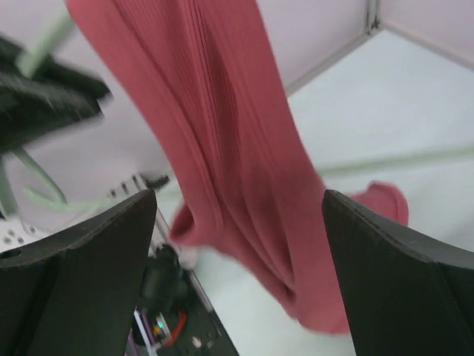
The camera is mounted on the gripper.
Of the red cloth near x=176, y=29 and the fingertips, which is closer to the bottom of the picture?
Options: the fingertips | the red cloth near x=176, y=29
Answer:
the fingertips
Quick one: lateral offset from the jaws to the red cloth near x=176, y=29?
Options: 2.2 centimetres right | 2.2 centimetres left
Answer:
2.2 centimetres left
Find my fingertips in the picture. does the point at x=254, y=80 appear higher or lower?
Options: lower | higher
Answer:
higher
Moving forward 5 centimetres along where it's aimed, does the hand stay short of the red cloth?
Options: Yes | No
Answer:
No
